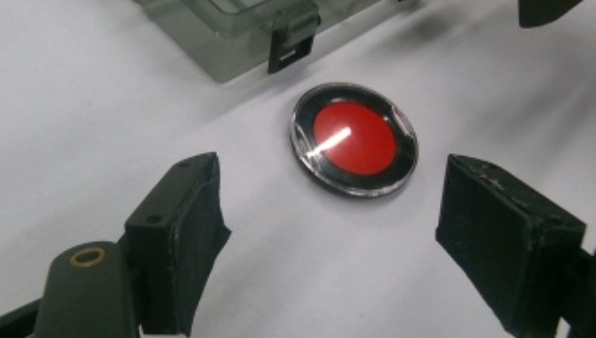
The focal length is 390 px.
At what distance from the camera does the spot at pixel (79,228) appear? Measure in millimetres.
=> about 137 millimetres
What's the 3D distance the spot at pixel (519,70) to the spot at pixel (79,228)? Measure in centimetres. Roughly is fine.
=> about 26 centimetres
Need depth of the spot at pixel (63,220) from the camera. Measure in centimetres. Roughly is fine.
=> about 14 centimetres
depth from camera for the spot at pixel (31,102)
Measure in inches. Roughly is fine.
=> about 6 inches
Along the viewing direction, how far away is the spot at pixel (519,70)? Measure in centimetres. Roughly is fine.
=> about 25 centimetres
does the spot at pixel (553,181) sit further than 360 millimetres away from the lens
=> no
